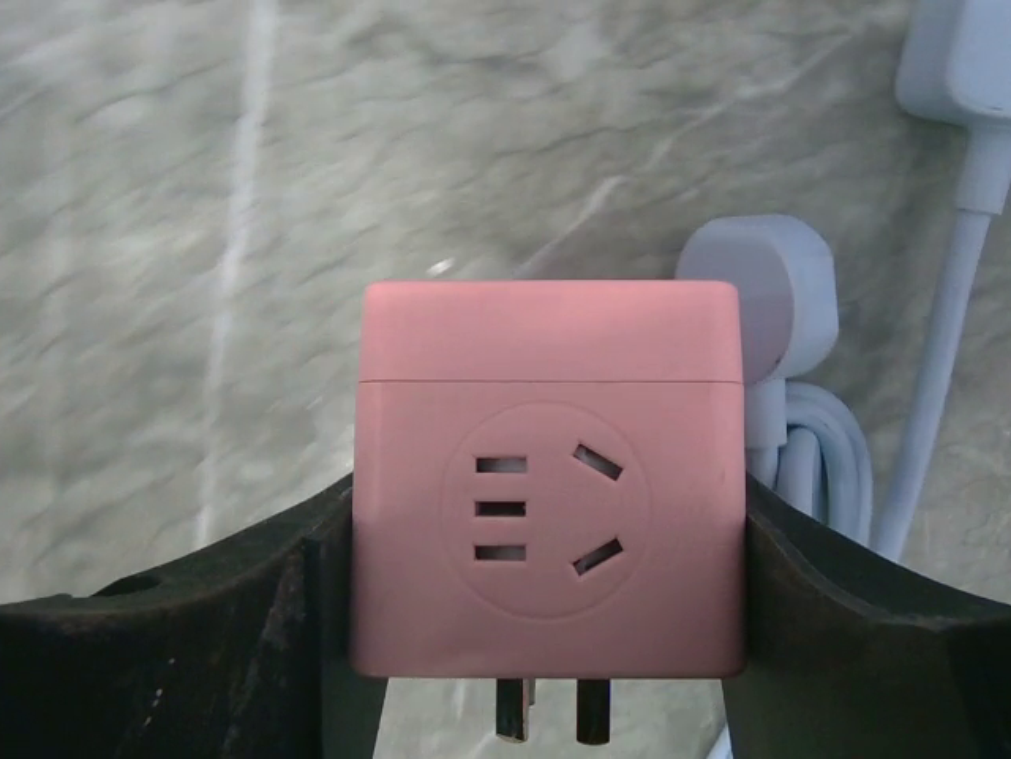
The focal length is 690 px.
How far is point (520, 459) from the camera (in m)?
0.098
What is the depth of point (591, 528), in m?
0.096
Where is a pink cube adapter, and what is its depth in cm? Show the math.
Pixel: (552, 404)
Edges: (547, 677), (550, 281)
Apparent span = √((550 - 547)² + (677 - 281)²) = 396 px
Real span ≈ 5.6 cm
Distance = focal length · real span / apparent span = 690 · 5.6 / 396 = 9.8 cm
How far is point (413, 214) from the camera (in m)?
0.163
